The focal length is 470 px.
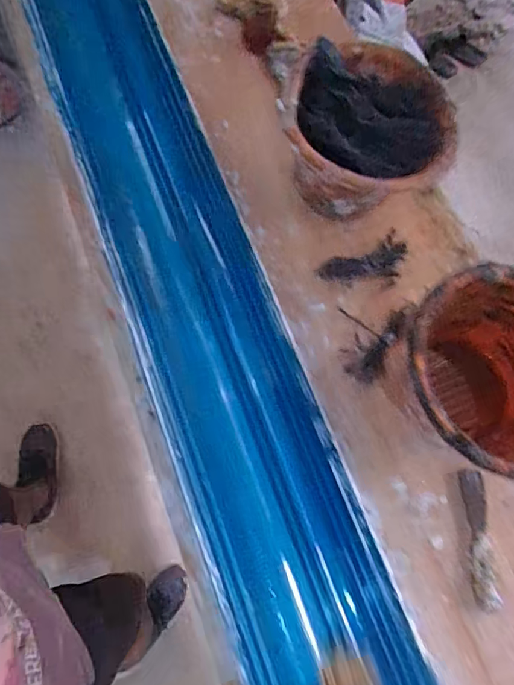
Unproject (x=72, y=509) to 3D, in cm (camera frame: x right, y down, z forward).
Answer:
(-53.7, 48.8, 135.7)

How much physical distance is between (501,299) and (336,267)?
238 mm

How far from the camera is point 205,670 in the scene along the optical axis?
121.5 centimetres

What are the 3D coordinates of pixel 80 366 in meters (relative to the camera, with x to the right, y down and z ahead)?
(-0.582, 0.081, 1.537)

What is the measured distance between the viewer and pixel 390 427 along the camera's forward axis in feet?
2.149

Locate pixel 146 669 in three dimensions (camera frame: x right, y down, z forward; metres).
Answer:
(-0.293, 0.870, 1.241)

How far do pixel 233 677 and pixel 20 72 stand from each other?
6.392 feet

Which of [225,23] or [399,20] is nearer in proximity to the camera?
[225,23]

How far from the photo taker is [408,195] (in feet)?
2.509

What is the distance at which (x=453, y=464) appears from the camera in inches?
25.31

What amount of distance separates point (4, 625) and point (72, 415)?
3.939 feet

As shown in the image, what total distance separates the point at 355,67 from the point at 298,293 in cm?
33.6

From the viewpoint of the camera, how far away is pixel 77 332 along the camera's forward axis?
5.124ft

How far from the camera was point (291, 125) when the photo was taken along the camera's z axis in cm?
62.3

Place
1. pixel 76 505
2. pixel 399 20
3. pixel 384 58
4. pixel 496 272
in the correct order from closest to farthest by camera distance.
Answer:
pixel 496 272 → pixel 384 58 → pixel 76 505 → pixel 399 20

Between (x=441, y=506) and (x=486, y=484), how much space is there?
0.229ft

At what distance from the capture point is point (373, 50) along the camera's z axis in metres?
0.652

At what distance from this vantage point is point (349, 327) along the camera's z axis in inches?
27.71

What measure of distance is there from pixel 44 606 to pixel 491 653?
1.785 feet

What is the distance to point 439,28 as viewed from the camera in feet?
6.460

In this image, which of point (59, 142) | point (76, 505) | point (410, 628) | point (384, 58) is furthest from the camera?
point (59, 142)

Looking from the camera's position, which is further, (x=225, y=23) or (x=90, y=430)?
(x=90, y=430)

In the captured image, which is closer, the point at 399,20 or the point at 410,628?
the point at 410,628
